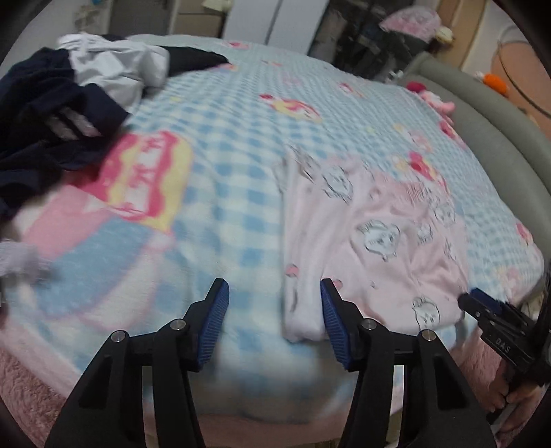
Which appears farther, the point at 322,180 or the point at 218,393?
the point at 322,180

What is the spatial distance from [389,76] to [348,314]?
1799 millimetres

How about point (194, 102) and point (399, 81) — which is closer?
point (194, 102)

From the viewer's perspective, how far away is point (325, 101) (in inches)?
18.01

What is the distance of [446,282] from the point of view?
0.158 m

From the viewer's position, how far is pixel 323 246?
0.449 feet

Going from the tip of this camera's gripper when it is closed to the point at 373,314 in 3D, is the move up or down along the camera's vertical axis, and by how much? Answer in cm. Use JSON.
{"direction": "down", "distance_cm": 2.4}

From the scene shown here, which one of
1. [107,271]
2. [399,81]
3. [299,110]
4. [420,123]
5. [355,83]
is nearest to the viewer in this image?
[107,271]

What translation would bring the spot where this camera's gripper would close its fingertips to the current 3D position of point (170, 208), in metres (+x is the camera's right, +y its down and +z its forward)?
(-0.069, -0.048, 0.005)

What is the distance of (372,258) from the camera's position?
146mm

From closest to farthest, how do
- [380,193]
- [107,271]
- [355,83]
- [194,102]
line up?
[107,271] < [380,193] < [194,102] < [355,83]

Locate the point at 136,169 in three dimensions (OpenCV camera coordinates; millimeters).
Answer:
(-110, -48, 144)

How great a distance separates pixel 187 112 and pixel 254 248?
0.635 ft

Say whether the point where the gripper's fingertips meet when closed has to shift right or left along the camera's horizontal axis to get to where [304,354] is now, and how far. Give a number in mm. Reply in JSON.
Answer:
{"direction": "right", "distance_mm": 20}

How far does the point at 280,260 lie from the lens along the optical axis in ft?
0.448

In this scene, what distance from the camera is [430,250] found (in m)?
0.172

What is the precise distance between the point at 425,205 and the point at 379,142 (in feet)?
0.773

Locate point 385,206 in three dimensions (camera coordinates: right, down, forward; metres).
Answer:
(0.110, -0.021, 0.181)

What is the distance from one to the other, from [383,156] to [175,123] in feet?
1.146

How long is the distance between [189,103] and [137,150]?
0.125 metres

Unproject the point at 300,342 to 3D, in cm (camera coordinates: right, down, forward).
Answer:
(1.8, 6.6, 10.9)

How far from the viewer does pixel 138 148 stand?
6.10 inches

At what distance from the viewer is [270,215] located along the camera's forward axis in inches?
6.27

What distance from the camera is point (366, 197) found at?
0.176 meters

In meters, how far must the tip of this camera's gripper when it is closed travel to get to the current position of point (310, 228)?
0.045

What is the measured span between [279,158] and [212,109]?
114 millimetres

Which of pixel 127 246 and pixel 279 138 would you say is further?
pixel 279 138
